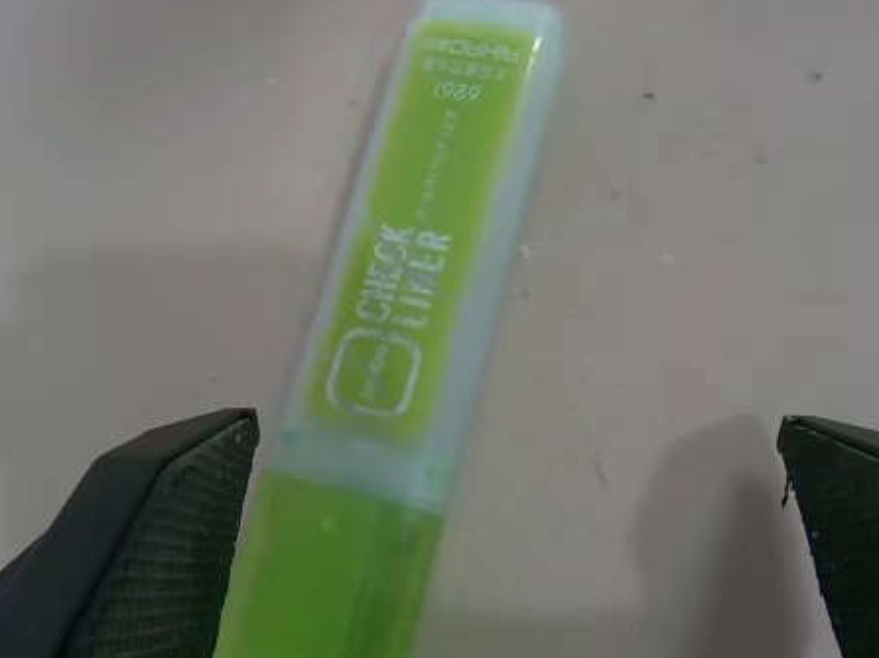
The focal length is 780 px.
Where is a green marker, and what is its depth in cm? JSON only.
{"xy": [332, 572], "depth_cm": 10.3}
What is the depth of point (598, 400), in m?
0.117
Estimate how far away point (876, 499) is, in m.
0.080
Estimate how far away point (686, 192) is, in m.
0.123
